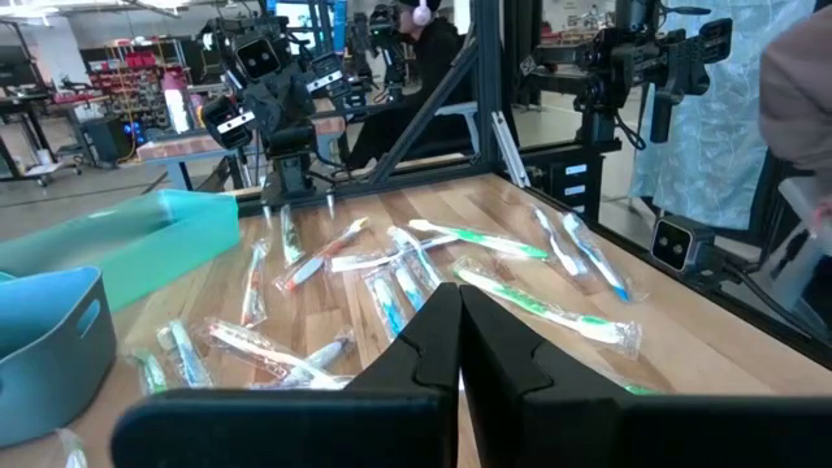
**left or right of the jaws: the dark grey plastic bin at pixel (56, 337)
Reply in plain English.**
From the hand's current position, the dark grey plastic bin at pixel (56, 337) is to the left.

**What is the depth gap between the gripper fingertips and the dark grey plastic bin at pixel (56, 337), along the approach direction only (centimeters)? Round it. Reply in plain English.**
The along-axis distance from the fingertips to the dark grey plastic bin at pixel (56, 337) works out to 16 cm.

